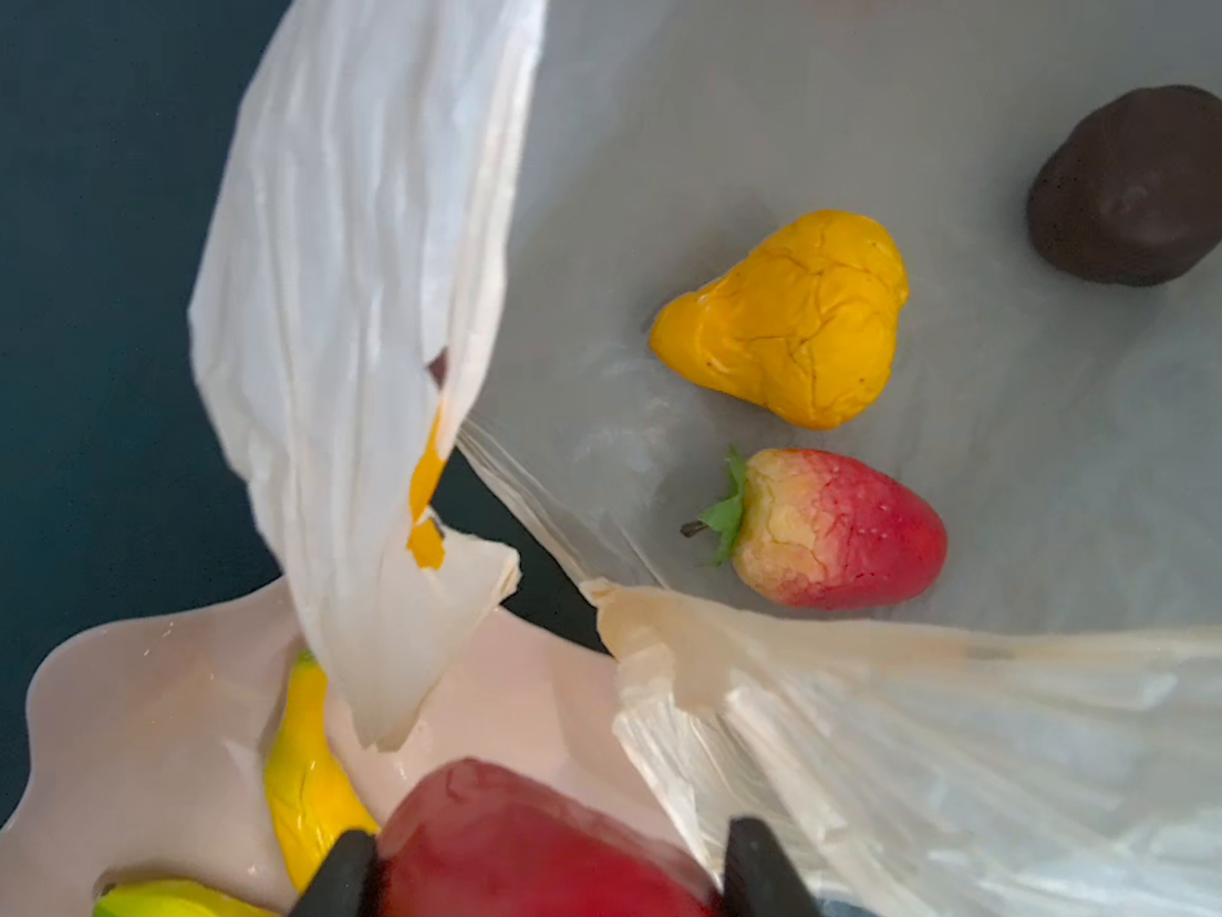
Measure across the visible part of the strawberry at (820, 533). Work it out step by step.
Physical span ≈ 7.1 cm
Edges: (735, 493), (930, 586)
Span in the image = √((930 − 735)² + (586 − 493)²) = 216 px
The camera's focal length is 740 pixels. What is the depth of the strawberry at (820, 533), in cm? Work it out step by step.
Depth = focal length × physical span / span in the image = 740 × 7.1 / 216 = 24.3 cm
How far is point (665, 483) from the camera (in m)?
0.28
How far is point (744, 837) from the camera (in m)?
0.09
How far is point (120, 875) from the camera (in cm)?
24.6
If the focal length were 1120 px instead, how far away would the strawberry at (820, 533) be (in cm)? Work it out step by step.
Depth = focal length × physical span / span in the image = 1120 × 7.1 / 216 = 36.8 cm
